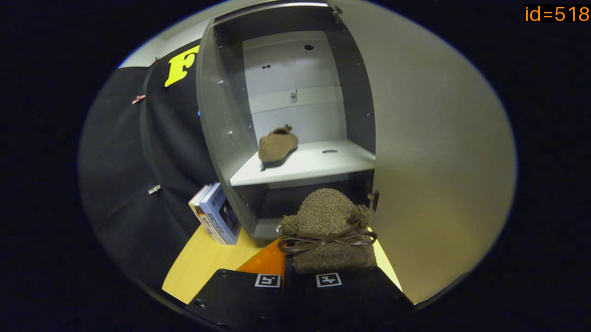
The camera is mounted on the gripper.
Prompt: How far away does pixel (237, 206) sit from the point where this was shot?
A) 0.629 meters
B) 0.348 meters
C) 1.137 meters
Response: B)

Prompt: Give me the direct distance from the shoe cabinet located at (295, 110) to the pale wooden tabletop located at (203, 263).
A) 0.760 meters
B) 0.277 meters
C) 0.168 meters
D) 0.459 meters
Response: A)

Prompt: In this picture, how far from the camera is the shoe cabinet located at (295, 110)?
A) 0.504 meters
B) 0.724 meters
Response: A)

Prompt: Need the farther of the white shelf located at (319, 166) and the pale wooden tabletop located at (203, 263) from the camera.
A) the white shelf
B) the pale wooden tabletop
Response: B)

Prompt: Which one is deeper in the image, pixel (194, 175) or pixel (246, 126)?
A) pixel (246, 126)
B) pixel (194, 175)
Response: B)

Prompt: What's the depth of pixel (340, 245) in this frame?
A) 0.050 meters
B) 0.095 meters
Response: B)

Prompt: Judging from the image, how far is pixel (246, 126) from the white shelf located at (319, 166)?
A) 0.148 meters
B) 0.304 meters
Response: B)

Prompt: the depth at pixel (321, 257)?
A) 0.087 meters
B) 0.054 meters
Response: A)

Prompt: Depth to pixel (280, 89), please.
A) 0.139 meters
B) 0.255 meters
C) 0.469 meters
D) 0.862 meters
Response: C)

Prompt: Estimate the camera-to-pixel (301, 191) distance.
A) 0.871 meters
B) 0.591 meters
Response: B)

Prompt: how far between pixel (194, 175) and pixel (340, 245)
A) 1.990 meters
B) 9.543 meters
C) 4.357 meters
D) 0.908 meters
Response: D)

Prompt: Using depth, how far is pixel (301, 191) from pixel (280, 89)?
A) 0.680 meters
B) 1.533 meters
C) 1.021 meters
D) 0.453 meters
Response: D)

